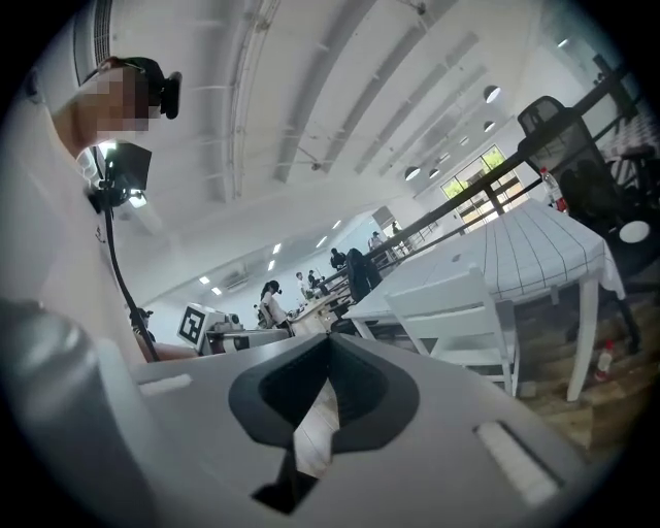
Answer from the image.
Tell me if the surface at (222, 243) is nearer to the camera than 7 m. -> yes
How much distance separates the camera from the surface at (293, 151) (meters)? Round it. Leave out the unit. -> 2.80
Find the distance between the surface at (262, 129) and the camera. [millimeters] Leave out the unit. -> 2105
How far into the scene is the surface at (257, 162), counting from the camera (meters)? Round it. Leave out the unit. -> 2.66
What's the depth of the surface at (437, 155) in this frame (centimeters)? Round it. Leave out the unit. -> 469
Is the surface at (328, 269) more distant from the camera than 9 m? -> no
